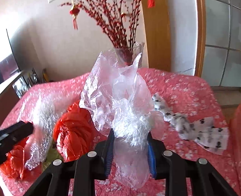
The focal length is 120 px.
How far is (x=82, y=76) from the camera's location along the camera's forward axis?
13.53 inches

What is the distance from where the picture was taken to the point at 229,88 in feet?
3.294

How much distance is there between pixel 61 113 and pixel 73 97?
0.244ft

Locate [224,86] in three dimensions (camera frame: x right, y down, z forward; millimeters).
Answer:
(1286, -160, 1024)

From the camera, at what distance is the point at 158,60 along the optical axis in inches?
29.53

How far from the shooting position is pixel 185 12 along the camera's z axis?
1.654 feet

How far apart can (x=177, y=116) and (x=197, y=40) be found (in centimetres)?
73.5

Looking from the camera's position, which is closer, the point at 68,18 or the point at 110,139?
the point at 110,139

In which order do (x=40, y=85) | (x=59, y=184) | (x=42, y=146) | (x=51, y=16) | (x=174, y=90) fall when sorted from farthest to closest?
1. (x=51, y=16)
2. (x=40, y=85)
3. (x=174, y=90)
4. (x=42, y=146)
5. (x=59, y=184)

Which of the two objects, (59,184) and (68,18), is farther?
(68,18)

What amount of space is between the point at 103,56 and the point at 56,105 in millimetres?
174

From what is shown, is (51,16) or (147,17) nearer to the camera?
(147,17)

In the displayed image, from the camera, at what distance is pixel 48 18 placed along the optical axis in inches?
25.59

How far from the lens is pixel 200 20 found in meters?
0.489

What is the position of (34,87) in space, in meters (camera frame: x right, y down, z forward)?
(-0.401, -0.052, 0.434)

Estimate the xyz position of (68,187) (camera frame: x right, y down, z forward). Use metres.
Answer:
(-0.037, 0.060, 0.057)

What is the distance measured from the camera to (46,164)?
14.6 cm

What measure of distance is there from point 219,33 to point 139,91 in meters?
1.246

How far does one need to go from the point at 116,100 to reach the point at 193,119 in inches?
5.30

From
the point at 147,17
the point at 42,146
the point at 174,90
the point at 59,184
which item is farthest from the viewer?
the point at 147,17

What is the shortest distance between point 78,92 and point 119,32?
1.007 feet

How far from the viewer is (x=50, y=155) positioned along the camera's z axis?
0.514ft

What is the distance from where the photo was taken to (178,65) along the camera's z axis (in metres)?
0.756
